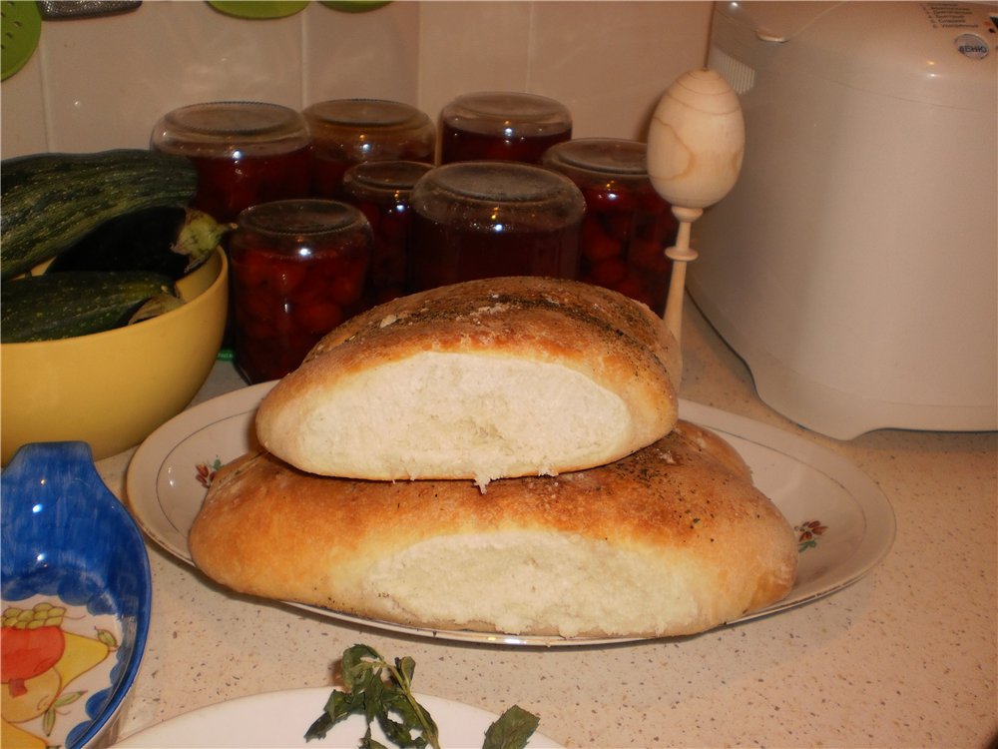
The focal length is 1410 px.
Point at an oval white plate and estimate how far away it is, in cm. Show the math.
Pixel: (772, 460)
Opposite edges: (132, 472), (892, 520)
Size in pixels = √((892 − 132)² + (520 − 472)²) = 762 px
Physical size ≈ 38.2 cm
Distance from the camera = focal length × physical size / size in pixels = 1410 × 38.2 / 762 = 70.7 cm
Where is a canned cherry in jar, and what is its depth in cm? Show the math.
Pixel: (294, 280)
Opposite edges: (249, 379), (330, 202)
Size in pixels = √((330 − 249)² + (379 − 202)²) = 195 px
Physical size ≈ 10.8 cm
Distance from the camera = focal length × physical size / size in pixels = 1410 × 10.8 / 195 = 78.1 cm
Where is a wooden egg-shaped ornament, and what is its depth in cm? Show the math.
Pixel: (696, 140)
Opposite edges: (687, 207), (706, 68)
Size in pixels = √((706 − 687)² + (207 − 68)²) = 140 px
Physical size ≈ 7.9 cm
Distance from the camera = focal length × physical size / size in pixels = 1410 × 7.9 / 140 = 79.6 cm
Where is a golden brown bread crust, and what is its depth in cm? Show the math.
Pixel: (588, 512)
Opposite edges: (194, 542), (792, 547)
Size in pixels = √((792 − 194)² + (547 − 542)²) = 598 px
Physical size ≈ 25.9 cm
Distance from the camera = focal length × physical size / size in pixels = 1410 × 25.9 / 598 = 61.1 cm
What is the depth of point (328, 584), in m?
0.608
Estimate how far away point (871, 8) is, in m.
0.767
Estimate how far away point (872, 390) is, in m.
0.797
